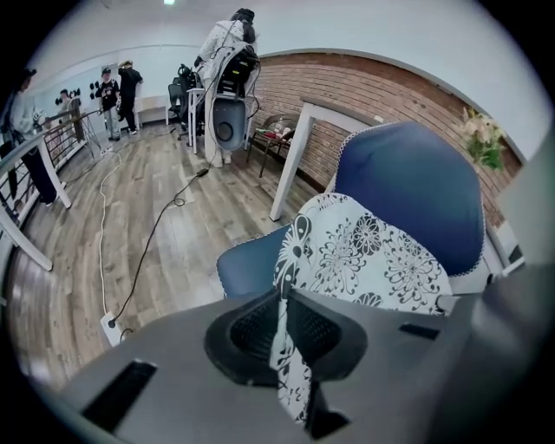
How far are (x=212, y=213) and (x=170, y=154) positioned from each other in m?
1.206

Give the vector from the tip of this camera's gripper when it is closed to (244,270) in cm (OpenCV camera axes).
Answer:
(-7.5, 3.6, 12.4)

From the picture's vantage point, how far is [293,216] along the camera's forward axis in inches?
40.42

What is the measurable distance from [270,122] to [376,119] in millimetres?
1080

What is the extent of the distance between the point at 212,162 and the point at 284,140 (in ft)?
2.454

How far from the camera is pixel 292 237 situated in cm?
12.3

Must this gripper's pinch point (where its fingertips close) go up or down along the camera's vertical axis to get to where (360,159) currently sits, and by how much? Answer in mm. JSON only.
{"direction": "up", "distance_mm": 221}

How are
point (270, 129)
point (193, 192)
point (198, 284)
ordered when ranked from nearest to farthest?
point (198, 284)
point (193, 192)
point (270, 129)

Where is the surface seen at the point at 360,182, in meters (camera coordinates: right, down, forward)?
(0.221, -0.113, 0.318)

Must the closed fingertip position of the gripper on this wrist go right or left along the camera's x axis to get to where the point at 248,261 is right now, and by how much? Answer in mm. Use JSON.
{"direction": "left", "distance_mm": 70}

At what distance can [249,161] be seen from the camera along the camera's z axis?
58.30 inches

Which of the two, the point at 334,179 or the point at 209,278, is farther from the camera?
the point at 334,179

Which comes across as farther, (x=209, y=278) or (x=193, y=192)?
(x=193, y=192)

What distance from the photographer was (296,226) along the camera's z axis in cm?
12.9

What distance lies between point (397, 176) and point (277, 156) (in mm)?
1634

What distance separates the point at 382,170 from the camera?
10.81 inches

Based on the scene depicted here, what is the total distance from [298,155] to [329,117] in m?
0.232

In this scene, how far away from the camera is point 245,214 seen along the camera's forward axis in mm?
908

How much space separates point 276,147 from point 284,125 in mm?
416

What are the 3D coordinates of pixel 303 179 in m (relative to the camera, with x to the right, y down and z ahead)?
(0.281, -0.523, 1.511)

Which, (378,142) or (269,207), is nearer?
(378,142)

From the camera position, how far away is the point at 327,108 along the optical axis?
1.258 ft

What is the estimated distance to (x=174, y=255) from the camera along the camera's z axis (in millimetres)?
575

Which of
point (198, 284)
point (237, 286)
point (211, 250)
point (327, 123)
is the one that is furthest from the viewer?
point (327, 123)

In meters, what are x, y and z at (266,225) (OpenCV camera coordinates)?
(-0.089, 0.011, 0.898)

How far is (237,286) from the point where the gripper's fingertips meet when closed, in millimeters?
142

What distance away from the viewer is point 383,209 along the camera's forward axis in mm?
298
